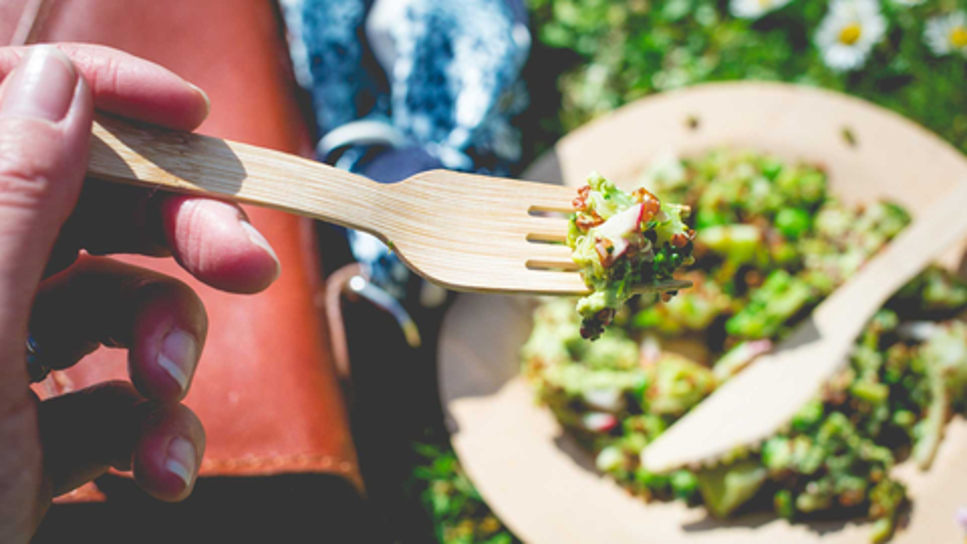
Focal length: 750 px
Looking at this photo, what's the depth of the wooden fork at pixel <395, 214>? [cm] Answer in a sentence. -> From where the picture was taken, the wooden fork at pixel <395, 214> is about 16.1 cm away.
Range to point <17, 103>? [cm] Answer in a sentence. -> The estimated depth of point <17, 103> from the camera is 13.5 cm.
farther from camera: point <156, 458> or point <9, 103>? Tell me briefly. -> For point <156, 458> versus point <9, 103>, the deeper object is point <156, 458>.
